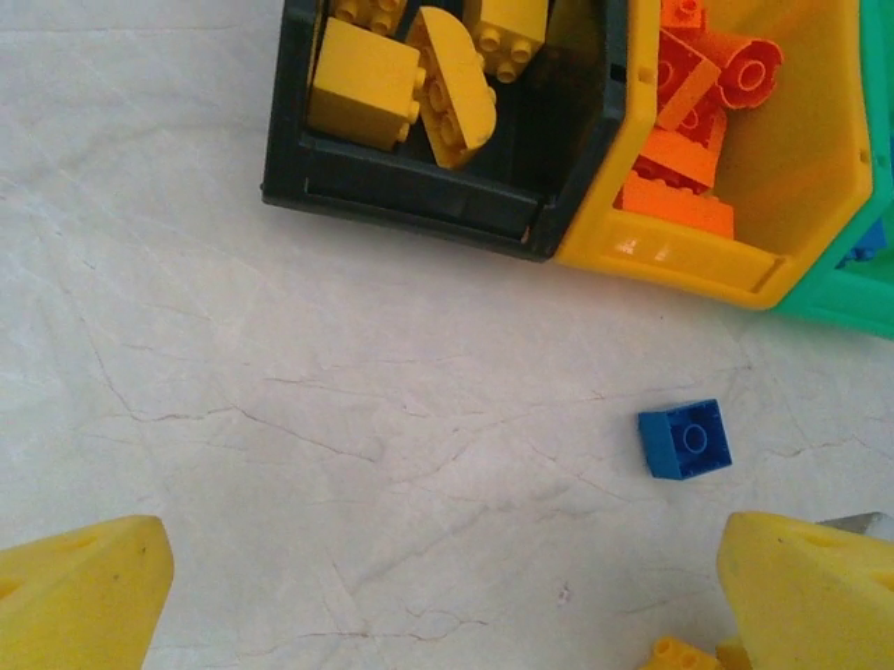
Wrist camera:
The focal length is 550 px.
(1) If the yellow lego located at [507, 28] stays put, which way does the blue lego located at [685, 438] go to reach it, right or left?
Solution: left
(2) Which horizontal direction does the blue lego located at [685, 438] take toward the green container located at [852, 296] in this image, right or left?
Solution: right
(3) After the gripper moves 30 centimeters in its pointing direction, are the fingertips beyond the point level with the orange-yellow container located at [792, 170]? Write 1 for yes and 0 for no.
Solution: 1
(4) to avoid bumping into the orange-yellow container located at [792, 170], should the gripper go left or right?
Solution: left
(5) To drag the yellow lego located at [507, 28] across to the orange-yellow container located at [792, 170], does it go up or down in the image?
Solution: down
